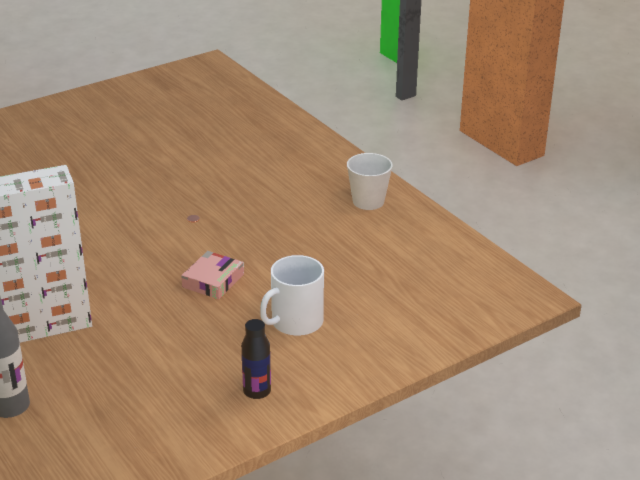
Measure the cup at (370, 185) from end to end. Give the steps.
Actual span ≈ 11.2 cm
Edge pixels: (370, 153), (370, 209)
Span in pixels = 209 − 153 = 56 px
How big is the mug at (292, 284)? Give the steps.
Actual span ≈ 13.1 cm
Edge pixels: (292, 256), (292, 334)
Span in pixels = 334 − 256 = 78 px
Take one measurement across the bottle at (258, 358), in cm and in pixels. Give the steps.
Actual span ≈ 4.1 cm
Edge pixels: (242, 359), (269, 358)
Span in pixels = √((269 − 242)² + (359 − 358)²) = 27 px
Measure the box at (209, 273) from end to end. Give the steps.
Actual span ≈ 8.3 cm
Edge pixels: (190, 267), (235, 282)
Span in pixels = √((235 − 190)² + (282 − 267)²) = 47 px
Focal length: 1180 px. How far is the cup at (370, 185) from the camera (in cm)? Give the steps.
Distance = focal length × actual span ÷ span in pixels = 1180 × 11.2 ÷ 56 = 236.0 cm
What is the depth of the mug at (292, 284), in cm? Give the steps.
Distance = focal length × actual span ÷ span in pixels = 1180 × 13.1 ÷ 78 = 198.2 cm
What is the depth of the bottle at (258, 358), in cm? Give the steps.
Distance = focal length × actual span ÷ span in pixels = 1180 × 4.1 ÷ 27 = 179.2 cm
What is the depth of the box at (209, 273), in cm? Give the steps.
Distance = focal length × actual span ÷ span in pixels = 1180 × 8.3 ÷ 47 = 208.4 cm
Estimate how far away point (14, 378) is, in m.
1.764
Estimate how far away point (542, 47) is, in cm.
359.5
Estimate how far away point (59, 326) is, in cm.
195.7
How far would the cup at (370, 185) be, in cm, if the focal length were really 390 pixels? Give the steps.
Distance = focal length × actual span ÷ span in pixels = 390 × 11.2 ÷ 56 = 78.0 cm
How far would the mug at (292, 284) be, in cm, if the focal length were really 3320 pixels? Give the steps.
Distance = focal length × actual span ÷ span in pixels = 3320 × 13.1 ÷ 78 = 557.6 cm
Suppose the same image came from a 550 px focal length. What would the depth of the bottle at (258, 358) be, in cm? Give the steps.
Distance = focal length × actual span ÷ span in pixels = 550 × 4.1 ÷ 27 = 83.5 cm
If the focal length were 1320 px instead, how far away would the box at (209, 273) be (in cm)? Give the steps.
Distance = focal length × actual span ÷ span in pixels = 1320 × 8.3 ÷ 47 = 233.1 cm
